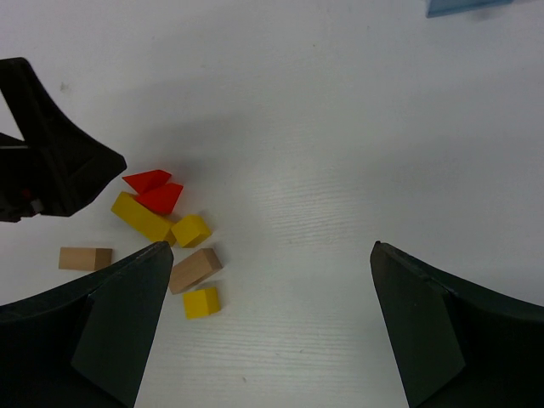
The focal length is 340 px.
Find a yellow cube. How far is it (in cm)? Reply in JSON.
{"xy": [201, 302], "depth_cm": 31.5}
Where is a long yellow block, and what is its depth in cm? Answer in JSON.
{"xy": [155, 227], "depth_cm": 34.0}
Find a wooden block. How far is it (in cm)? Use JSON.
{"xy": [202, 263], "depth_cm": 32.1}
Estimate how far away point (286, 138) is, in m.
0.340
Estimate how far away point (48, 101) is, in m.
0.207
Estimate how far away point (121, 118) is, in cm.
40.2
